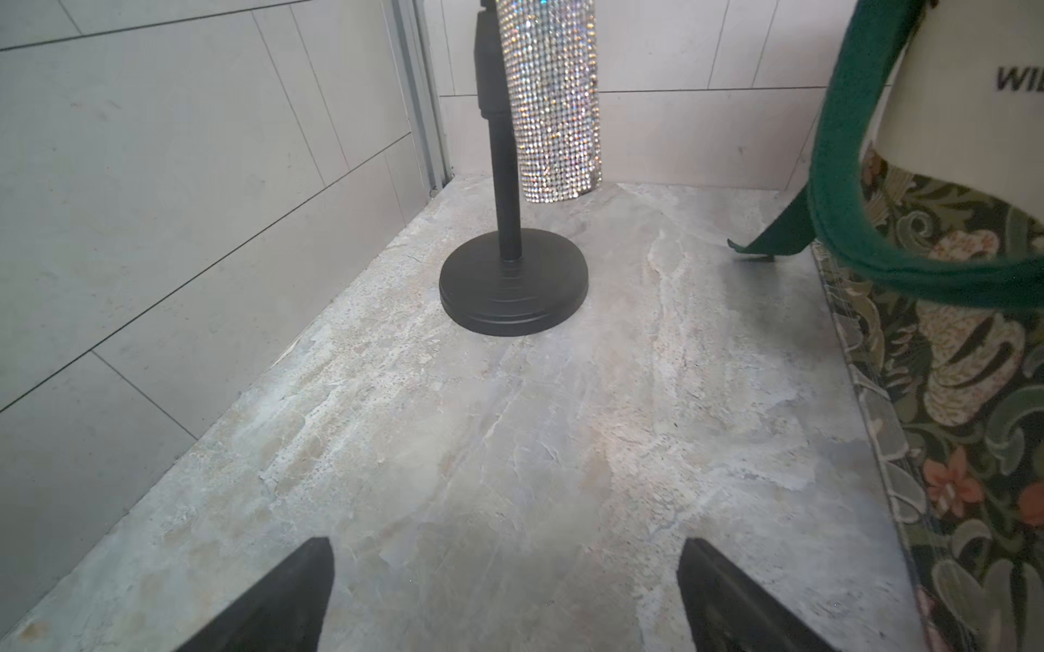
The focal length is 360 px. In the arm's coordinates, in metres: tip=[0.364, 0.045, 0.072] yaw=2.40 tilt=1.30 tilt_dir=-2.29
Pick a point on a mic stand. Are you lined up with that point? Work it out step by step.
Mic stand: pixel (514, 284)
Where the gripper would land if lowered straight down: (525, 613)
Gap right in the picture ≈ -0.001 m
Gap up in the picture ≈ 0.177 m
Picture right, in the arm's axes = (cos(yaw), sin(yaw)) = (cos(2.40), sin(2.40)) = (-0.737, 0.675)
Picture up, in the arm's axes = (-sin(yaw), cos(yaw)) = (-0.675, -0.737)
Move = gap right * picture right + gap up * picture up = -0.001 * (-0.737, 0.675) + 0.177 * (-0.675, -0.737) = (-0.119, -0.131) m
New position = tip + move = (0.364, 0.045) + (-0.119, -0.131) = (0.245, -0.086) m
Length of the move = sqrt((-0.119)^2 + (-0.131)^2) = 0.177 m
Lined up (within 0.02 m)? 0.177 >= 0.02, so no
